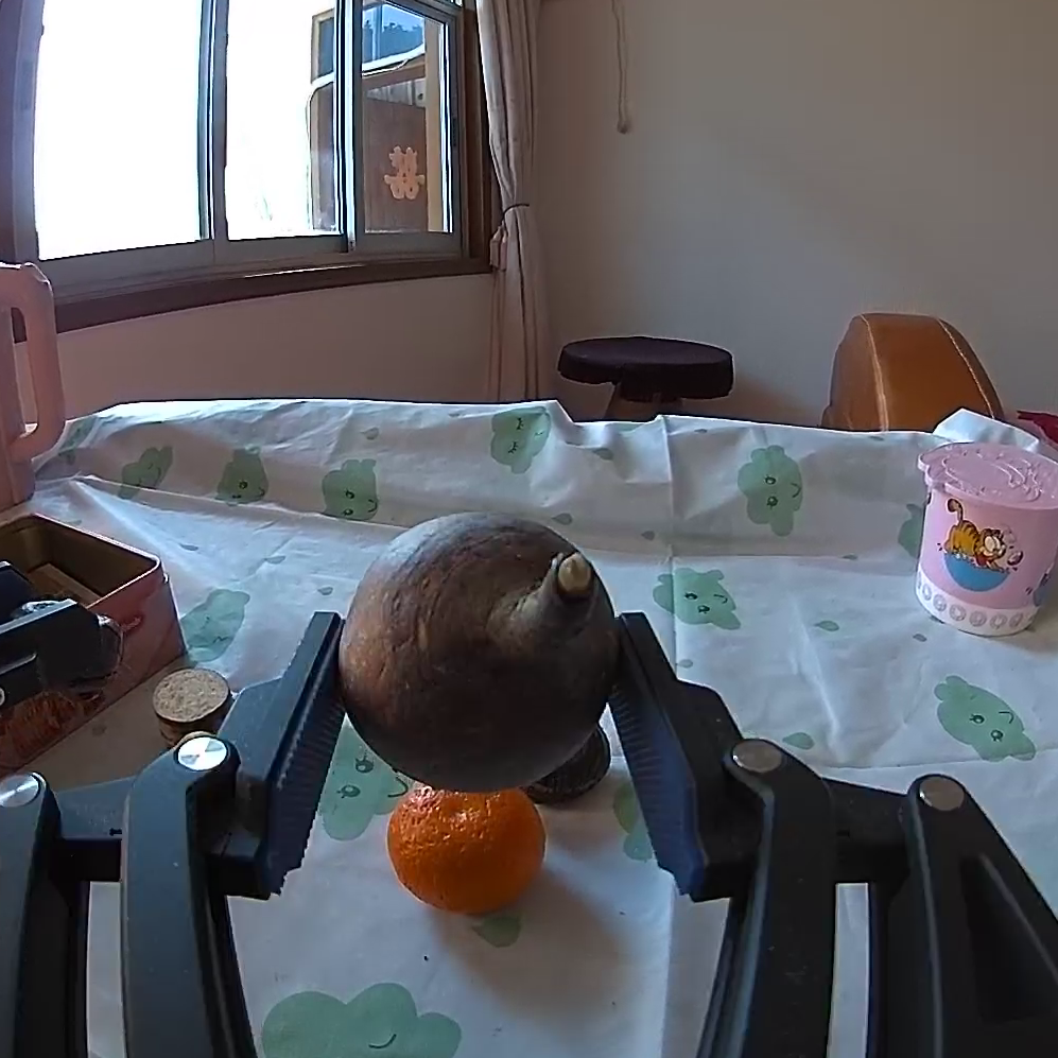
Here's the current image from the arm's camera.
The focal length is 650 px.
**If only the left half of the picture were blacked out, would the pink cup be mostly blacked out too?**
no

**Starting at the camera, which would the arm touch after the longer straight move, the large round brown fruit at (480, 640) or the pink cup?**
the pink cup

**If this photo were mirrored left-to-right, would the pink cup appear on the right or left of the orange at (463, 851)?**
left

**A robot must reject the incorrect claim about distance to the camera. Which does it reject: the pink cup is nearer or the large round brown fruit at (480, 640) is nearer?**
the pink cup is nearer

